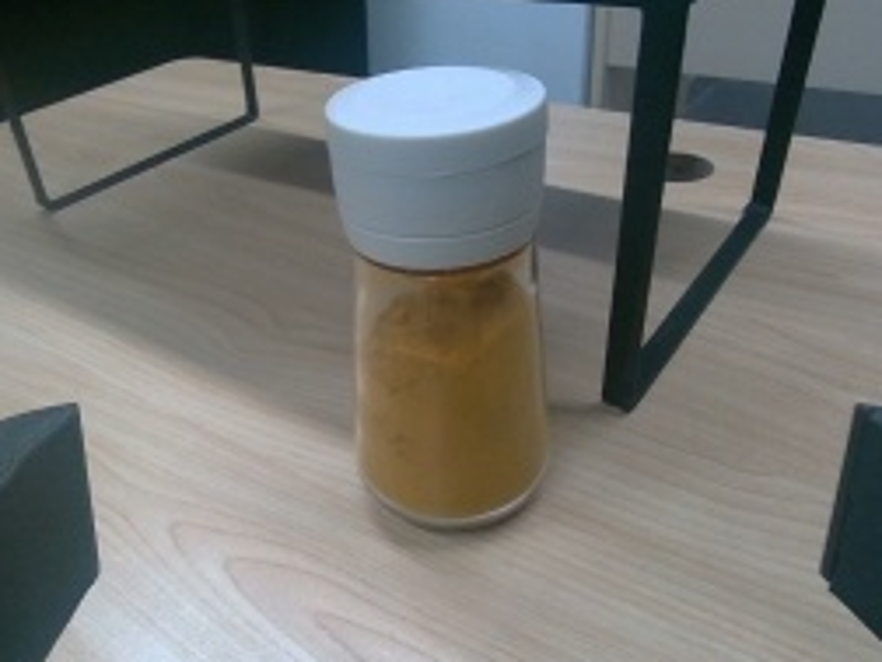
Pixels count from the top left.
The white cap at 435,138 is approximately 5.7 centimeters in width.
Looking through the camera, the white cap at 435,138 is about 19.4 centimeters away.
